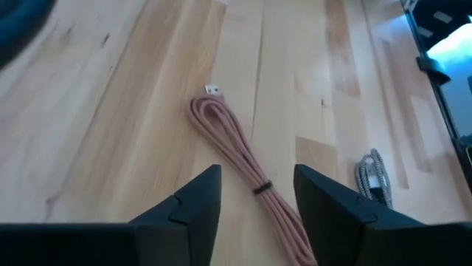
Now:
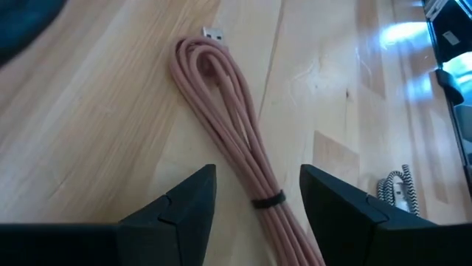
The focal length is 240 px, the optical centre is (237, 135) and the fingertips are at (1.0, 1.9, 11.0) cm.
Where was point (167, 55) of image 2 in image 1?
[186, 109]
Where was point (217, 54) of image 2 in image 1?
[217, 104]
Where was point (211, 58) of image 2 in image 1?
[213, 107]
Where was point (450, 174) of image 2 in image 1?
[435, 146]
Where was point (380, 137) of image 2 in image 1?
[357, 129]
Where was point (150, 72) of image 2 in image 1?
[177, 122]
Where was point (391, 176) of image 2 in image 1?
[364, 159]
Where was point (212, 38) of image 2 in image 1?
[212, 92]
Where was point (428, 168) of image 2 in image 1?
[408, 145]
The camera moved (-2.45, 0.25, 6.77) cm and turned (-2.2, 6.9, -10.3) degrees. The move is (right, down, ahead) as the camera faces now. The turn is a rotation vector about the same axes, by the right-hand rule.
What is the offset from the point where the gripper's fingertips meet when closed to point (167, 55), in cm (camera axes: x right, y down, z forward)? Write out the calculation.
Same point in image 1: (186, 109)
Lens distortion: small
With the camera's turn undone = (186, 109) rotated by (2.2, -6.9, 10.3) degrees = (161, 87)
Shift in y = 87 − 55 = 32 px
Pixels from centre = 87 − 135 = -48 px
Depth = (focal length × move down − pixels from centre × move ahead) ÷ shift = (240 × 0.25 − (-48) × 6.77) ÷ 32 = (60 − (-324.96)) ÷ 32 = 384.96 ÷ 32 = 12.0 cm
Right of the camera = (x − centre x) × depth ÷ focal length = (167 − 237) × 12.0 ÷ 240 = -3.5 cm
Down from the camera = (y − centre y) × depth ÷ focal length = (55 − 135) × 12.0 ÷ 240 = -4.0 cm
Offset = (right, down, depth) − fingertips = (-3.5, -4.0, 12.0) − (1.0, 1.9, 11.0) = (-4.5, -5.9, 1.0) cm
Between the fingers? no
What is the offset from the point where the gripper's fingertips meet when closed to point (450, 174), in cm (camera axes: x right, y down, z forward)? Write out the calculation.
Same point in image 1: (435, 146)
Lens distortion: small
With the camera's turn undone = (435, 146) rotated by (2.2, -6.9, 10.3) degrees = (386, 166)
Shift in x = 386 − 450 = -64 px
Pixels from centre = 386 − 237 = 149 px
Depth = (focal length × move right − pixels from centre × move ahead) ÷ shift = (240 × (-2.45) − 149 × 6.77) ÷ (-64) = (-588 − 1008.73) ÷ (-64) = -1596.73 ÷ (-64) = 24.9 cm
Right of the camera ≈ 22.5 cm
Down from the camera ≈ 4.1 cm
Offset = (right, down, depth) − fingertips = (22.5, 4.1, 24.9) − (1.0, 1.9, 11.0) = (21.5, 2.2, 13.9) cm
Between the fingers? no
